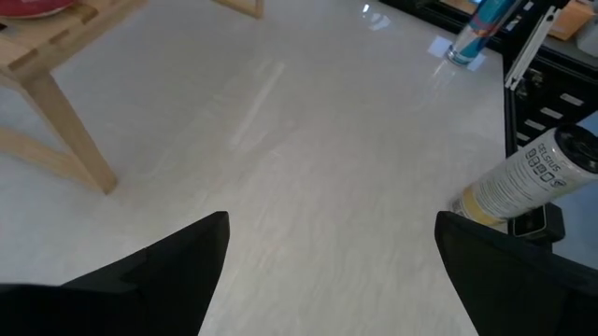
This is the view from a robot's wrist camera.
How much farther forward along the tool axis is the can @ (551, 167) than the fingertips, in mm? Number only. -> 156
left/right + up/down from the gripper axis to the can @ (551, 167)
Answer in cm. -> right by 21.3 and down by 3.3
